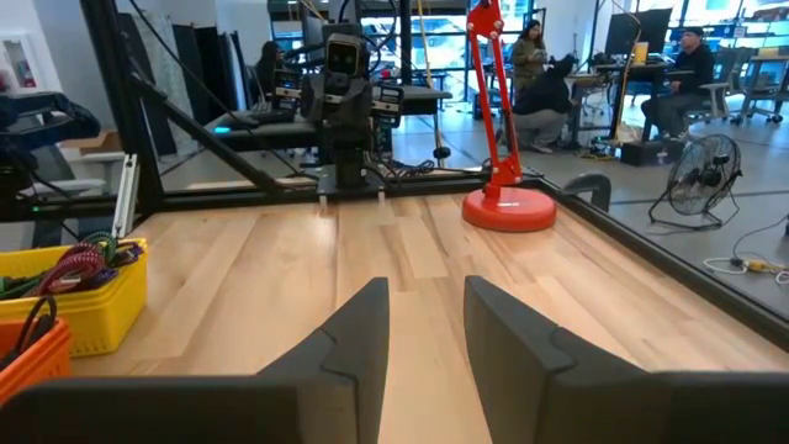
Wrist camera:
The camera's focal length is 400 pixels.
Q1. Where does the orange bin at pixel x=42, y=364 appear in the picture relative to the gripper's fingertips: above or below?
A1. below

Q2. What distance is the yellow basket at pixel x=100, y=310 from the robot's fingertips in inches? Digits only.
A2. 13.7

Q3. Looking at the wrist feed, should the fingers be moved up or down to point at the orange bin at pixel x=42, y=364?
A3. down

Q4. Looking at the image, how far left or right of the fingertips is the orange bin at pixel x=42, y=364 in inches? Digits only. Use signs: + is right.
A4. -9.8

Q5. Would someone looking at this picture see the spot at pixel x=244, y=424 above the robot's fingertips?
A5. no

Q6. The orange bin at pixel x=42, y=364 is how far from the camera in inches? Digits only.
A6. 10.6

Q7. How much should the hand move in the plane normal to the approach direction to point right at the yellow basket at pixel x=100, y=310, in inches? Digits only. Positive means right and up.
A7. [-10.2, -5.1]

